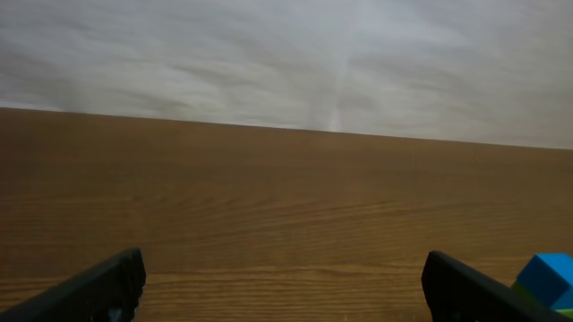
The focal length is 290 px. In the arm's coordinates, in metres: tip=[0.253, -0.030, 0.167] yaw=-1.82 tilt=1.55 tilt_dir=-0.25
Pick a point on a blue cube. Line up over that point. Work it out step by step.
Blue cube: at (548, 277)
Where the gripper would land: below the image
Gap right in the image ≈ 0.204 m
Gap up in the image ≈ 0.091 m
Image right, in the arm's axes = (cos(yaw), sin(yaw)) = (cos(-1.82), sin(-1.82)) = (-0.247, -0.969)
Image up, in the arm's axes = (-sin(yaw), cos(yaw)) = (0.969, -0.247)
Move = gap right * image right + gap up * image up = 0.204 * (-0.247, -0.969) + 0.091 * (0.969, -0.247) = (0.038, -0.220) m
Target = tip + move = (0.253, -0.030) + (0.038, -0.220) = (0.291, -0.250) m
Distance to move = sqrt(0.038^2 + (-0.220)^2) = 0.223 m
Lined up to begin with (within 0.02 m)? 0.223 >= 0.02, so no
